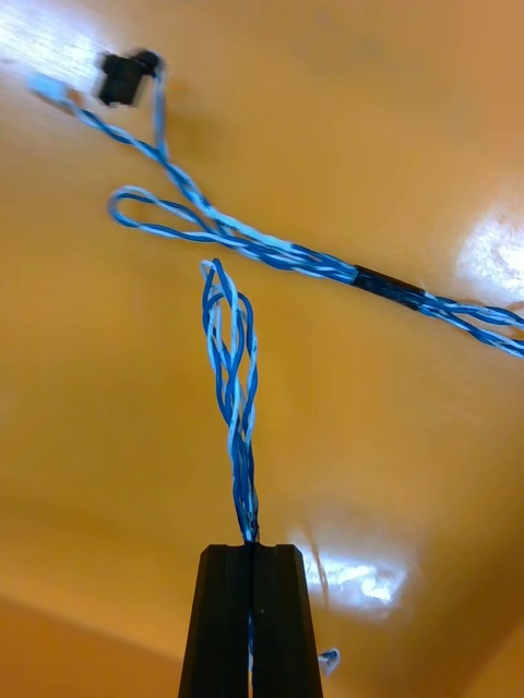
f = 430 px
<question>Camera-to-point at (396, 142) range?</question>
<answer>4.3 inches</answer>
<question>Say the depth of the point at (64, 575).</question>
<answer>6.0 inches</answer>
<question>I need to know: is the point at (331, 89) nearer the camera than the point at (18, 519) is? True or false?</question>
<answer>true</answer>
